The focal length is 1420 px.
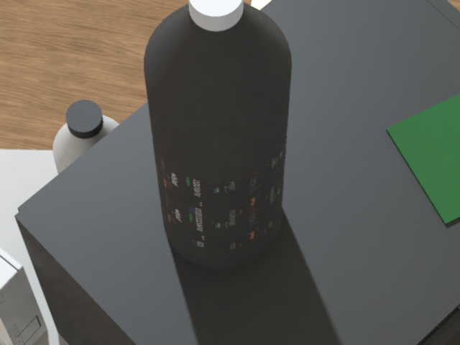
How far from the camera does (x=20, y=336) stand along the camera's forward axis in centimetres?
126.1

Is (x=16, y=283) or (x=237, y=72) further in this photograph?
(x=16, y=283)

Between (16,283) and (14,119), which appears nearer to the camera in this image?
(16,283)

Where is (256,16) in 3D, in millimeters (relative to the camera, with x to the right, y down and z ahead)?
(15, -90, 816)

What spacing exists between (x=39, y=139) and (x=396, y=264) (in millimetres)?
1340

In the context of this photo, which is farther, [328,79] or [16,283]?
[16,283]

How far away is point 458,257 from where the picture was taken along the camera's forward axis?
1.040 metres

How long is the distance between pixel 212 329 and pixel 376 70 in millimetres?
245

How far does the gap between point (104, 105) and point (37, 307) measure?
1.098 metres

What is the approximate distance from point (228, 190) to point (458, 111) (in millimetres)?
257

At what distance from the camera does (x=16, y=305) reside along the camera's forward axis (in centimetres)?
120.5

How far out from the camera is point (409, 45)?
3.652 feet

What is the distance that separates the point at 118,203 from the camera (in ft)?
3.474

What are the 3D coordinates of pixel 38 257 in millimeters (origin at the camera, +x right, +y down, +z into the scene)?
(-148, 66, 1099)

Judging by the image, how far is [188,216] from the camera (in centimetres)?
96.0

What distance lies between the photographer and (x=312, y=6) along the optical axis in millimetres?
1128

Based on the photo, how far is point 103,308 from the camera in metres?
1.024
